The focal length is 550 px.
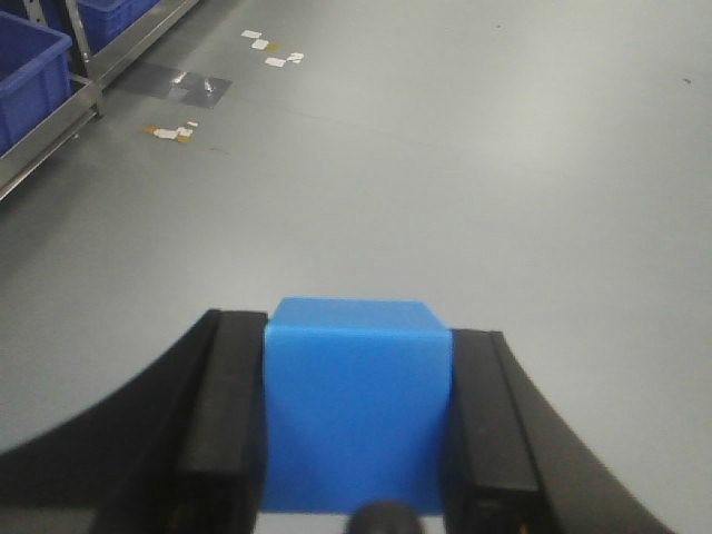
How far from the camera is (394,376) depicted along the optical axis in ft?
0.355

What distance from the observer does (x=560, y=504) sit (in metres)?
0.072

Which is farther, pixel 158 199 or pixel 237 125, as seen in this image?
pixel 237 125

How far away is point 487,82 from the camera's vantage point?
1.916m

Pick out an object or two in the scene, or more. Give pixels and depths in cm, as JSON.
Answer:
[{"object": "blue block", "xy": [356, 413], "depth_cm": 11.0}]

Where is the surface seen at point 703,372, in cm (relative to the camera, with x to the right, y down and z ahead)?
(78.4, 28.0, 119.0)

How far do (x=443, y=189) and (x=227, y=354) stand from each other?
1469 millimetres

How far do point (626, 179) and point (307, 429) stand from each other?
1.728 metres

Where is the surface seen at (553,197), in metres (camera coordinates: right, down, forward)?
(0.593, -0.127, 1.534)

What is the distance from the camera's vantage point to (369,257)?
1.353 m

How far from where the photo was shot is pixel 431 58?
6.596 feet

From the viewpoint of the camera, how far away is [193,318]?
1208 millimetres

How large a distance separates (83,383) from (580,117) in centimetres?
162.4

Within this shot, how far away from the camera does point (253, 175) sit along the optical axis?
1530mm

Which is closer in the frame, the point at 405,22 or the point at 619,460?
the point at 619,460

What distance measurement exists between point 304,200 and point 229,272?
30.1cm

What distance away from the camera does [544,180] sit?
158.0cm

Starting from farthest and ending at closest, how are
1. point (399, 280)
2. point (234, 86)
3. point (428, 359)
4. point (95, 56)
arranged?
1. point (234, 86)
2. point (95, 56)
3. point (399, 280)
4. point (428, 359)
